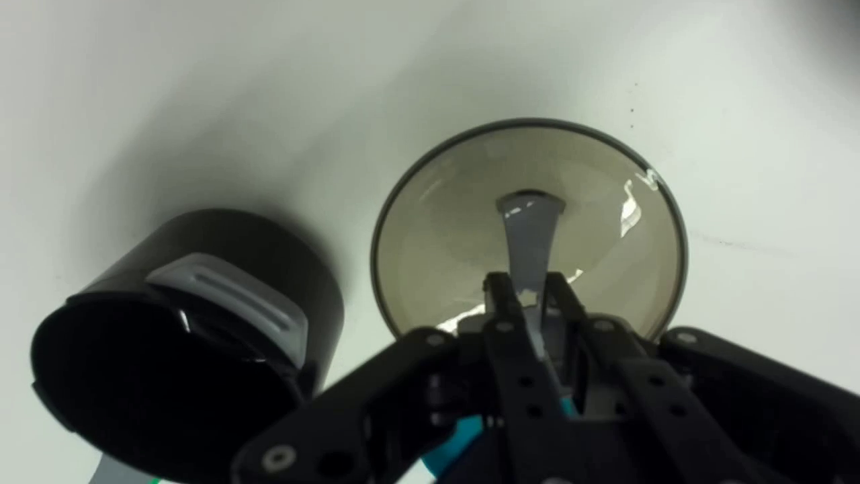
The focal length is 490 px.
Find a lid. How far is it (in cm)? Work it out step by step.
Location: (619, 243)
Endpoints: (376, 226), (683, 228)
Size in pixels = sqrt((683 - 376)^2 + (228 - 226)^2) = 307 px
Real size ≈ 10.4 cm
Depth = focal length * real size / size in pixels = 490 * 10.4 / 307 = 16.6 cm
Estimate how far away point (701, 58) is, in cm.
20.6
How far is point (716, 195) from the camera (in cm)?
23.7
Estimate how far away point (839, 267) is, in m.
0.253
